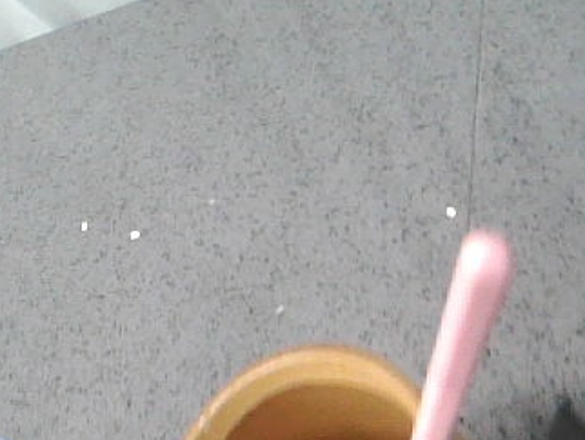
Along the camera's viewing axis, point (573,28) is four hundred thirty-nine millimetres out.
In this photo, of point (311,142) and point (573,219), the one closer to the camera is point (573,219).
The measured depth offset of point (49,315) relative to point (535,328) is one hundred sixty-five millimetres.
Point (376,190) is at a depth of four hundred forty-six millimetres.
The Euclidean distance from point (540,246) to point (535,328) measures thirty-nine millimetres.
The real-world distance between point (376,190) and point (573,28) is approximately one hundred twenty-two millimetres.
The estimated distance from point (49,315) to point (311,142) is one hundred eighty-five millimetres.
